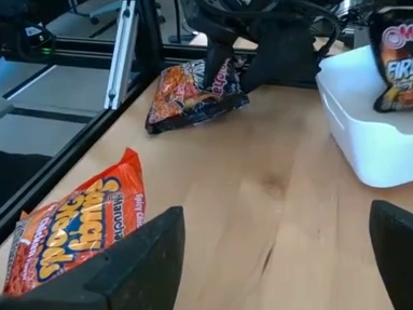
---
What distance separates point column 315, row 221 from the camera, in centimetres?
29.8 centimeters
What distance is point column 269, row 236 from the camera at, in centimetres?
29.2 centimeters
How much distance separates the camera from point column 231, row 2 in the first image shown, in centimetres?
44.3 centimeters
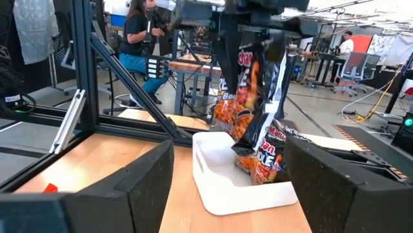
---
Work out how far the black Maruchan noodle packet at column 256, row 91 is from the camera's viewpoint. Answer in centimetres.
24.7 centimeters
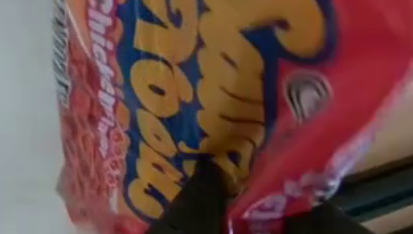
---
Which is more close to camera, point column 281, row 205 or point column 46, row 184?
point column 281, row 205
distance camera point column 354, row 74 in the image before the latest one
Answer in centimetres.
404.0 centimeters
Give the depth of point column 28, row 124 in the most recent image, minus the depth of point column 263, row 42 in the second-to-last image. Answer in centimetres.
-6.8 centimeters
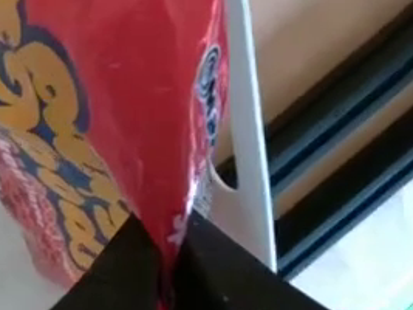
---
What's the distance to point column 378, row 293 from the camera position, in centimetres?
33.4 centimeters
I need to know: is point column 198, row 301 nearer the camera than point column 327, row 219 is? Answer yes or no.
yes
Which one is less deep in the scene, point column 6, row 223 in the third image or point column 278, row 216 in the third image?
point column 278, row 216 in the third image
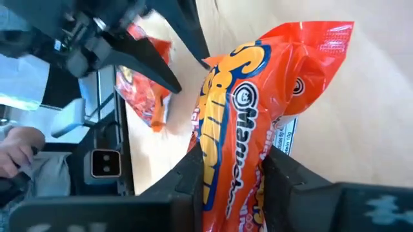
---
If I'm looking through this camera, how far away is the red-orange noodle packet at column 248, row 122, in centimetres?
7.5 centimeters
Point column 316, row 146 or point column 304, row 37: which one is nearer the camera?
point column 304, row 37
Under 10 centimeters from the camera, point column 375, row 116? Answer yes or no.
no
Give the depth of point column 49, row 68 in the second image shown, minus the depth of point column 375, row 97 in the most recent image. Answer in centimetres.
266.6 centimeters
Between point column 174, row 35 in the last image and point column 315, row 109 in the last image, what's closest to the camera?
point column 315, row 109 in the last image
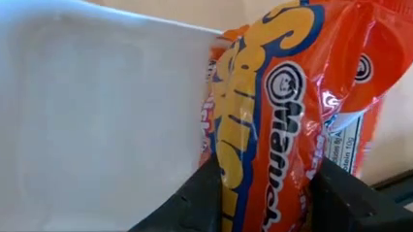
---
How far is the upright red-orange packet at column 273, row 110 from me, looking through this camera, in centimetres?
7.8 centimeters
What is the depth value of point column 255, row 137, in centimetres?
8.0 centimeters
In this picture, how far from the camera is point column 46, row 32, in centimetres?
19.3 centimeters
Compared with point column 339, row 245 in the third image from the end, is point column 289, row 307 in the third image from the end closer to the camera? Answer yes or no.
yes
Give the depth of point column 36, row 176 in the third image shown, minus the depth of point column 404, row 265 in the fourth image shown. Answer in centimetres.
-14.0 centimeters
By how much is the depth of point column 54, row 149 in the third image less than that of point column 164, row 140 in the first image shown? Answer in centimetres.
22.5 centimeters
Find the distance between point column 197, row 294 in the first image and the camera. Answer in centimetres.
25.8 centimeters
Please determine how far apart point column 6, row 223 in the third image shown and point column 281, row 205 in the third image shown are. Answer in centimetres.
16.5 centimeters
